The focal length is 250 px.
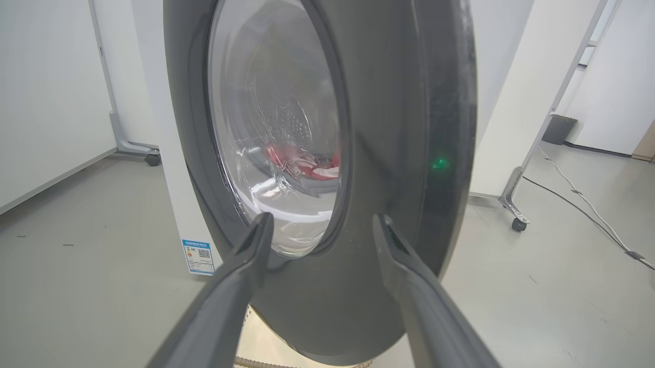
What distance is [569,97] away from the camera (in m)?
2.408

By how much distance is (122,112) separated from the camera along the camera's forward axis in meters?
0.967

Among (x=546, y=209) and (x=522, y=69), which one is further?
(x=546, y=209)

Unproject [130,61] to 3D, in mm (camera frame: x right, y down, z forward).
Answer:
(-685, -427, 861)

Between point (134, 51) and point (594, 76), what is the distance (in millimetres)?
3566

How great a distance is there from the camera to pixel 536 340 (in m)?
0.589

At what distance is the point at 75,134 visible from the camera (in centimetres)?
86.2

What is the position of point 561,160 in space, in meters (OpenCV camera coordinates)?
(1.989, -0.187, 2.065)

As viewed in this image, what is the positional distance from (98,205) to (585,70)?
3.728 metres

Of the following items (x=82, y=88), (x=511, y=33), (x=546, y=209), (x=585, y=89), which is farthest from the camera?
(x=585, y=89)

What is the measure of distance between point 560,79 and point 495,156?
0.341 meters

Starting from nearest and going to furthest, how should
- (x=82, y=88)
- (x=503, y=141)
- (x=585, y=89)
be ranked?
(x=82, y=88), (x=503, y=141), (x=585, y=89)

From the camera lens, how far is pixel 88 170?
1.032m

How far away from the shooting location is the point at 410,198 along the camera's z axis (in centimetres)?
11.6

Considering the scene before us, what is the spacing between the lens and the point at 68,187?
923mm

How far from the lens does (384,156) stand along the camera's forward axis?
121mm

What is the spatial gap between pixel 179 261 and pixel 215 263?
0.162 m

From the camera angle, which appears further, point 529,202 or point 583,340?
point 529,202

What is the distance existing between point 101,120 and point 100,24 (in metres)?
0.335

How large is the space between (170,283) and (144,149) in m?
0.691

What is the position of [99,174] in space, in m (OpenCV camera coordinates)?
(-0.933, -0.034, 1.020)

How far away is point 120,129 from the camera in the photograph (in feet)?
3.285
